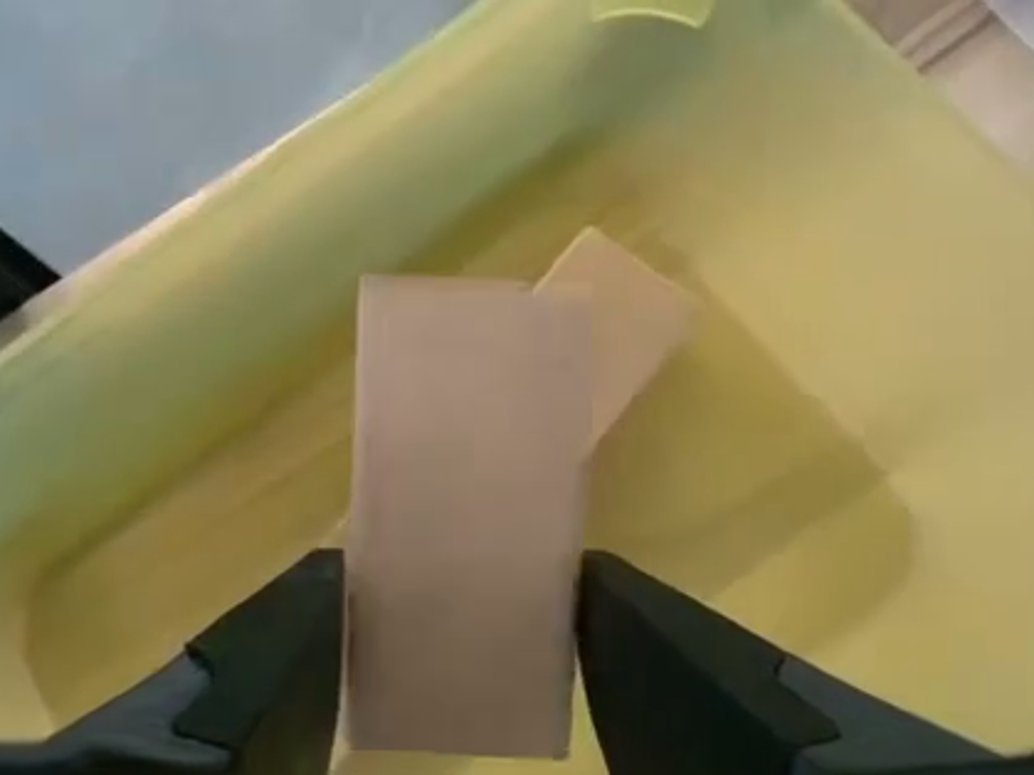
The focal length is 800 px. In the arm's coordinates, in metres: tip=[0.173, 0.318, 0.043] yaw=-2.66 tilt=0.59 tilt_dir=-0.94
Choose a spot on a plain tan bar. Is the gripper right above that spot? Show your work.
Plain tan bar: pixel (455, 544)
Spot straight below the gripper: (474, 591)
Gap right in the image ≈ -0.002 m
Gap up in the image ≈ 0.005 m
Image right, in the arm's axes = (cos(yaw), sin(yaw)) = (cos(-2.66), sin(-2.66)) = (-0.886, -0.463)
Image up, in the arm's axes = (-sin(yaw), cos(yaw)) = (0.463, -0.886)
Move = gap right × image right + gap up × image up = -0.002 × (-0.886, -0.463) + 0.005 × (0.463, -0.886) = (0.004, -0.004) m
New position = tip + move = (0.173, 0.318) + (0.004, -0.004) = (0.177, 0.314) m
Distance to move = √(0.004² + (-0.004)²) = 0.006 m
Lined up (within 0.02 m)? 0.006 < 0.02, so yes
